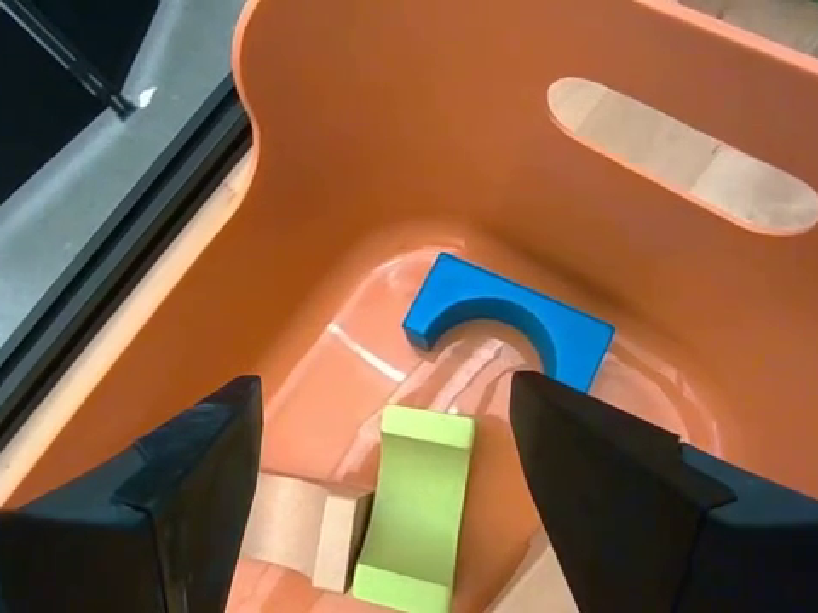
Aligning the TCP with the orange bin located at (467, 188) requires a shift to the right.
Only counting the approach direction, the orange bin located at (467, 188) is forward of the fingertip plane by 9 cm.
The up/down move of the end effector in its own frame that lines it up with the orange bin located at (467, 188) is 3 cm up.
